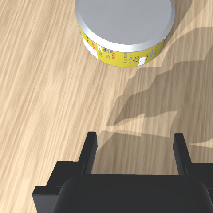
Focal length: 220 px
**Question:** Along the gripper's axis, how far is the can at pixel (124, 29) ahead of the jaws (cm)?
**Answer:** 5.0 centimetres

